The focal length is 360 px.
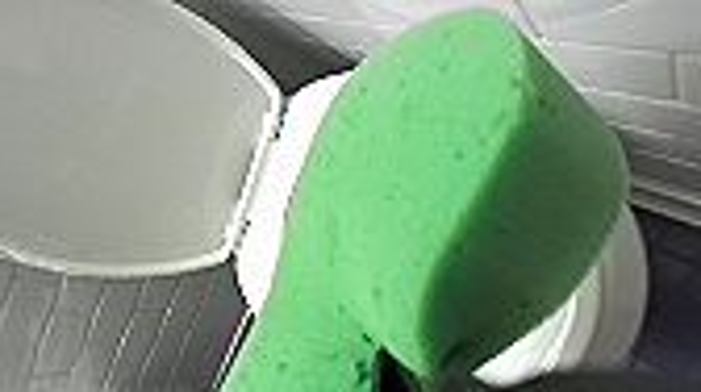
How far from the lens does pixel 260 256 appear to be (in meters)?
0.519

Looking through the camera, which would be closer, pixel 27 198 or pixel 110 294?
pixel 27 198

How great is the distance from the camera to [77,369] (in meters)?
0.832

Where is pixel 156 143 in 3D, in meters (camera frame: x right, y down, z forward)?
(-0.258, -0.078, 0.512)

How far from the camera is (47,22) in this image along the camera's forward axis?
0.419 metres

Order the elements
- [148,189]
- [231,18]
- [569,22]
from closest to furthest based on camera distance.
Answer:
[569,22] → [148,189] → [231,18]

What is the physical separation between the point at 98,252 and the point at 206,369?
29.04 inches

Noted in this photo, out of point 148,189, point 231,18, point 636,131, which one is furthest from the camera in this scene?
point 231,18

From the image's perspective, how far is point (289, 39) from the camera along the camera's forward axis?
69.0 centimetres

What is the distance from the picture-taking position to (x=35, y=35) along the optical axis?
16.43 inches

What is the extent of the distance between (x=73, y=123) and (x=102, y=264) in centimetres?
18.6

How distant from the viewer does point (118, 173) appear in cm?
49.6

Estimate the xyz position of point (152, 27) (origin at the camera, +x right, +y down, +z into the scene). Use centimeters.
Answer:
(-24.1, -22.1, 46.6)

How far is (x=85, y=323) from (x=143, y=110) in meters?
0.580

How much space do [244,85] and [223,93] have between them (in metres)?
0.033

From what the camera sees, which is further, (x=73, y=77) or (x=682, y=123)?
(x=73, y=77)

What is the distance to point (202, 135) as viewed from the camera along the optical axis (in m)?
0.535

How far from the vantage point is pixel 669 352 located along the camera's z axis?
53.2 cm

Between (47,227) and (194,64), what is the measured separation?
277 millimetres

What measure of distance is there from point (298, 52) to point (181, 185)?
382 mm

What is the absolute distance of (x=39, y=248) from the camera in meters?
0.439

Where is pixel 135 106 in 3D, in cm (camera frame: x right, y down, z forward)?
(-27.6, -12.6, 49.1)

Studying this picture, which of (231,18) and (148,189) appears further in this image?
(231,18)
